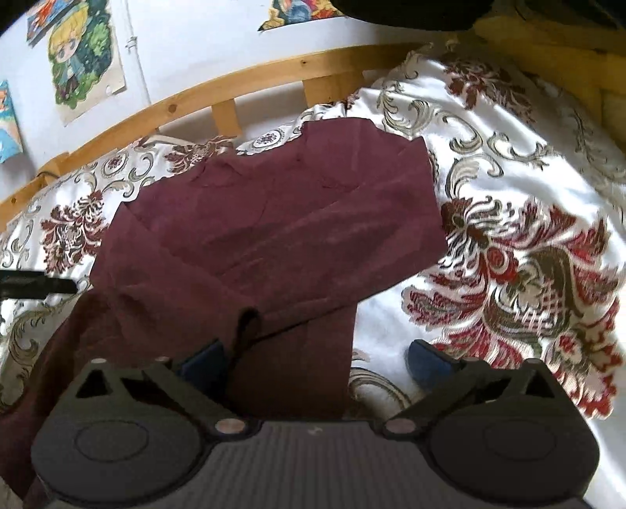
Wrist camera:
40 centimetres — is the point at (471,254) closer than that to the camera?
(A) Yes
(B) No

A

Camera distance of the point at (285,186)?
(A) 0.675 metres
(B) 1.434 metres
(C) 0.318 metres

C

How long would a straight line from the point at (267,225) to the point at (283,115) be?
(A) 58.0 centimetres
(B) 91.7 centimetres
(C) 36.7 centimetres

C

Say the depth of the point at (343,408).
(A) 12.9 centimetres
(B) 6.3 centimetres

A

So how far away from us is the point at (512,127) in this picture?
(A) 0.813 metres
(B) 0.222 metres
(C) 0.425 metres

B

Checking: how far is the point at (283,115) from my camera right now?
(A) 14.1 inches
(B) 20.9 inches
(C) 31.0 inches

B

